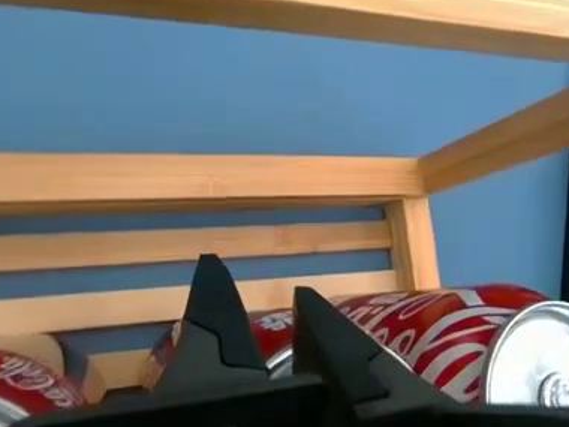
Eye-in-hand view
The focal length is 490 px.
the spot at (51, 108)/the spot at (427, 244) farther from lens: The spot at (427, 244).
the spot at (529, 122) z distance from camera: 8 inches.
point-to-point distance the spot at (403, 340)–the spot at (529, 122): 4 inches.
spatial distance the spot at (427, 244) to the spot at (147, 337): 6 inches.
